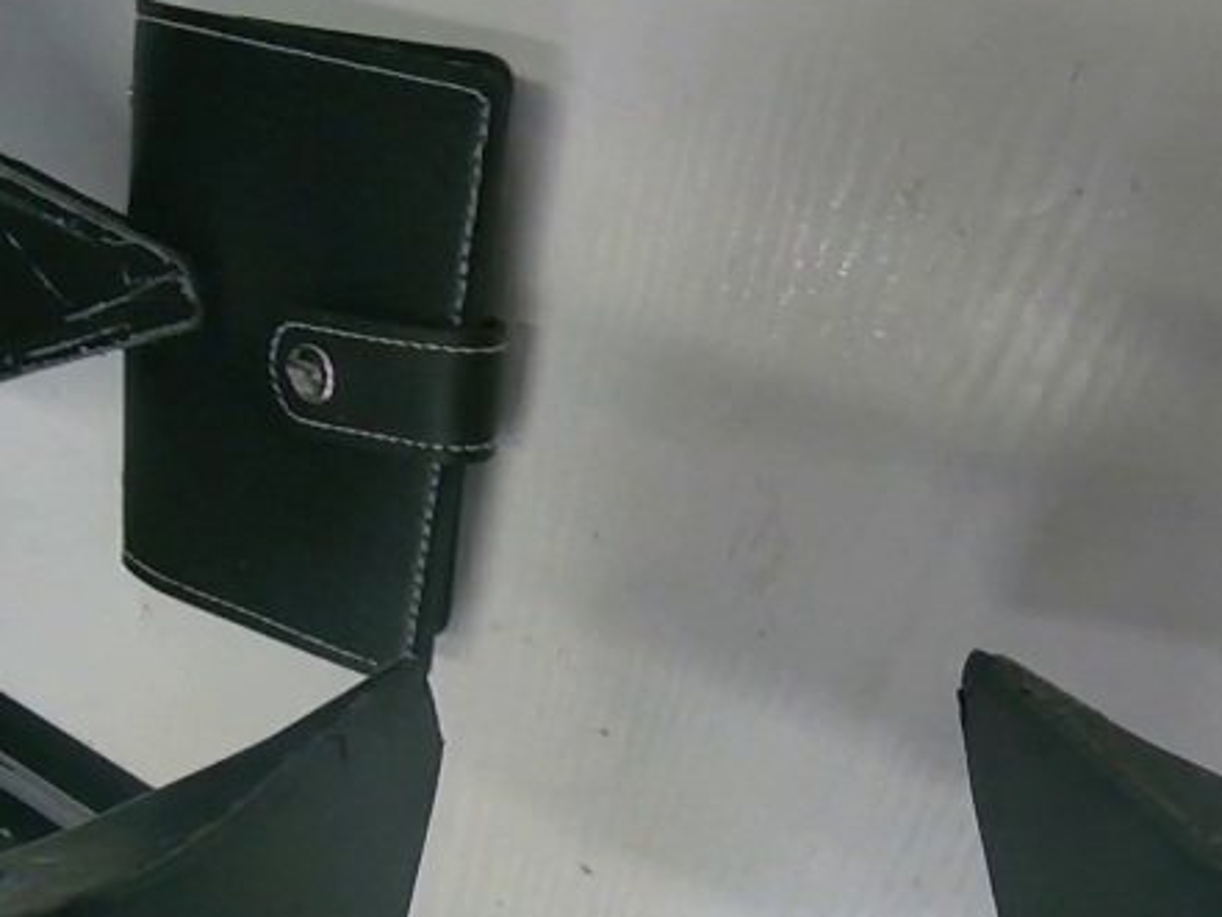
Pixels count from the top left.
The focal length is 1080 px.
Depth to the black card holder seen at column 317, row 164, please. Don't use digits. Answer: Seventeen centimetres.
